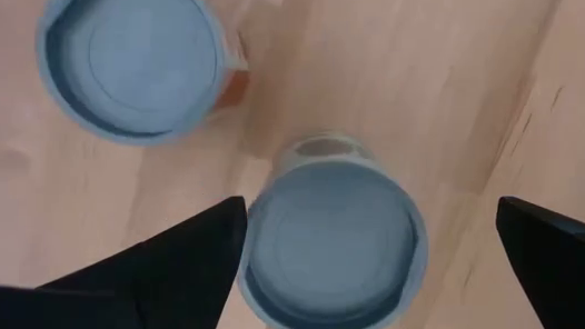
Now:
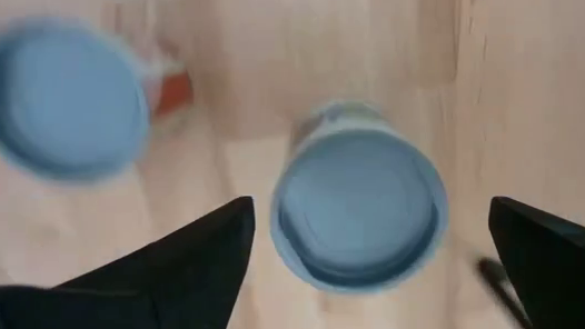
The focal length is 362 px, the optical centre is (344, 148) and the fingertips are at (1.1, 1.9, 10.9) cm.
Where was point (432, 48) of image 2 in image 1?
[473, 155]
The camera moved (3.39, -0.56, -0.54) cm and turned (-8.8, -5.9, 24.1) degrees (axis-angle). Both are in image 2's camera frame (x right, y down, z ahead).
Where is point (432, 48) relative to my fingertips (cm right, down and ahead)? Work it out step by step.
In image 1: (473, 155)
Lens distortion: small
Without the rotation = (473, 155) rotated by (8.8, 5.9, -24.1) degrees = (498, 35)
Parallax in x = 498 - 432 = 66 px
Pixels from centre = 498 - 344 = 154 px
Depth = (focal length * move right - pixels from centre * move ahead) / parallax = (362 * 3.39 - 154 * (-0.54)) / 66 = (1227.18 - (-83.16)) / 66 = 1310.34 / 66 = 19.9 cm
Right of the camera = (x - centre x) * depth / focal length = (432 - 344) * 19.9 / 362 = 4.8 cm
Down from the camera = (y - centre y) * depth / focal length = (48 - 148) * 19.9 / 362 = -5.5 cm
Offset = (right, down, depth) - fingertips = (4.8, -5.5, 19.9) - (1.1, 1.9, 10.9) = (3.7, -7.4, 9.0) cm
Is that point where the fingertips would close? no
